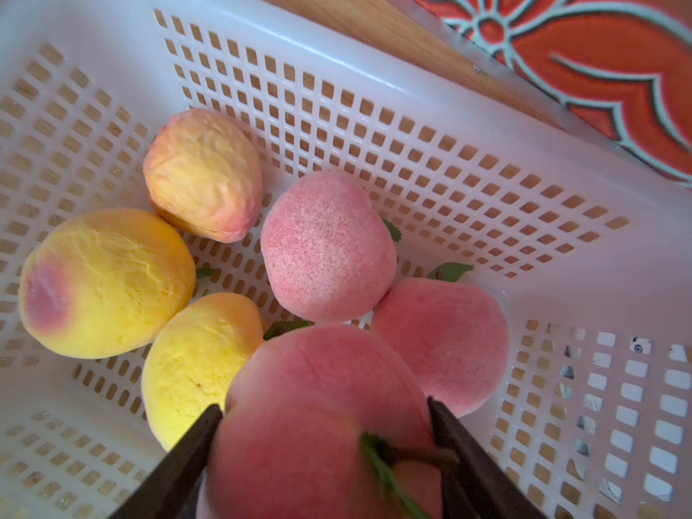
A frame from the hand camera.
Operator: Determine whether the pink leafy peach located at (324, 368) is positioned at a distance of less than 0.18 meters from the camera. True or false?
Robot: True
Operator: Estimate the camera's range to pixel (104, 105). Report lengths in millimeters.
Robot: Looks like 166 millimeters.
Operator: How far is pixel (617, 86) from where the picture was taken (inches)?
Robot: It's 9.5 inches away.
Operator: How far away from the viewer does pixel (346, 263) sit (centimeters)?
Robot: 14.1 centimeters or so.
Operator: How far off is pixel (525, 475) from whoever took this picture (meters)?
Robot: 0.169 meters.
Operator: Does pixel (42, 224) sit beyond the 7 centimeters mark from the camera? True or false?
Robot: True
